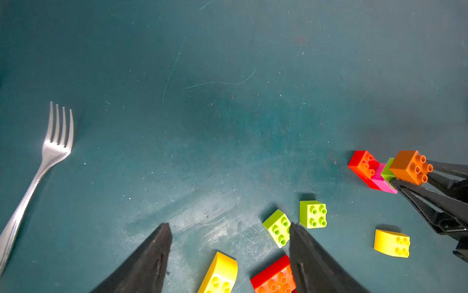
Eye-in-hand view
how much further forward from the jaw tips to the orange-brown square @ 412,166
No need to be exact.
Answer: 11 centimeters
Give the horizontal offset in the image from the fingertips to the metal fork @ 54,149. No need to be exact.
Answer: Left 20 centimeters
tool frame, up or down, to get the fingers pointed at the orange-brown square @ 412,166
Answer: Down
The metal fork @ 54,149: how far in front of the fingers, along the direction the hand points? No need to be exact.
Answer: 10 centimeters
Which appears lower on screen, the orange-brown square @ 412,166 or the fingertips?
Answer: The fingertips
